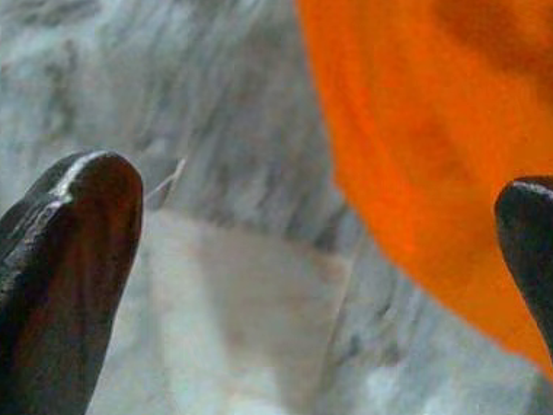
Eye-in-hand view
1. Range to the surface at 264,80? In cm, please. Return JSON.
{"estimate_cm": 95.0}
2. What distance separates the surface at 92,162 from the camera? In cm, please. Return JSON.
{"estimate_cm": 8.9}
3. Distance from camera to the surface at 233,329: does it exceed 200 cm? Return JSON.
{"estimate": false}
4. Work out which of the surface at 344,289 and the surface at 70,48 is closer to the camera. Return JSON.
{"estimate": "surface at 344,289"}
